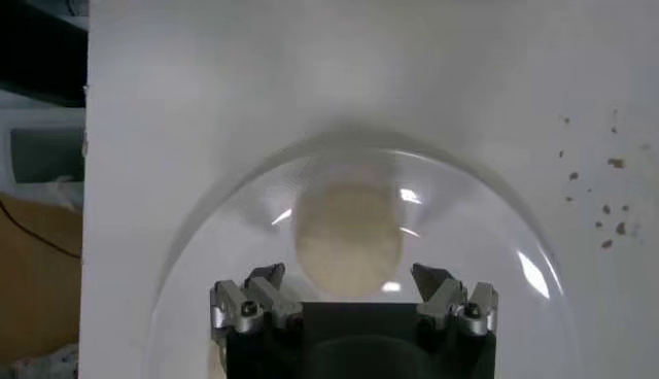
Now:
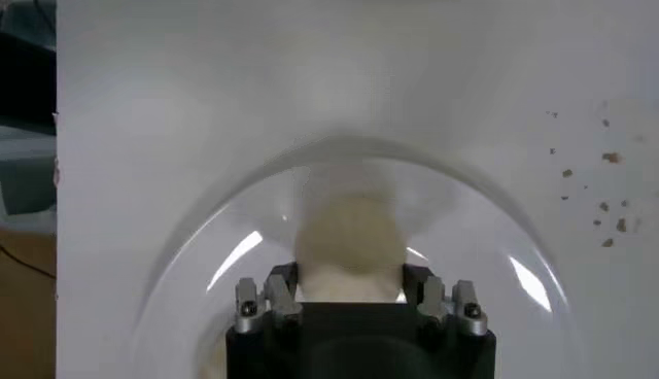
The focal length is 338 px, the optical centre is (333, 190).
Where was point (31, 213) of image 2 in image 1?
[39, 183]
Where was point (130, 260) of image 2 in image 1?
[145, 238]
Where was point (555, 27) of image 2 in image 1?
out of view
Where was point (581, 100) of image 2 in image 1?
out of view
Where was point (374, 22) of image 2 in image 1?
out of view
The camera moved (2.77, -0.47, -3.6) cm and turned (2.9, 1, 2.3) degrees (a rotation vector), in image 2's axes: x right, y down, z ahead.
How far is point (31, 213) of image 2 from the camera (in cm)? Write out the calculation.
Match in image 1: (39, 183)
Lens distortion: small
With the camera's turn undone = (39, 183) rotated by (-2.9, -1, -2.3) degrees = (28, 212)
Disparity in x = 28 - 31 = -3 px, too small to triangulate
Depth ≈ 73.0 cm
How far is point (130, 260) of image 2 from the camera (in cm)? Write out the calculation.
Match in image 1: (145, 238)
Lens distortion: small
With the camera's turn undone = (145, 238) rotated by (-2.9, -1, -2.3) degrees = (138, 264)
Disparity in x = 138 - 130 = 8 px, too small to triangulate
Depth ≈ 27.6 cm
